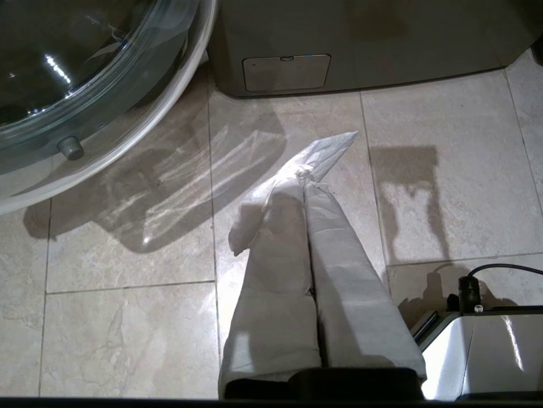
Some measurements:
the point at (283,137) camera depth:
80.2 cm
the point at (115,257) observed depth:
73.6 cm
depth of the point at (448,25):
65.1 cm
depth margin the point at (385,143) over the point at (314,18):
20.9 cm
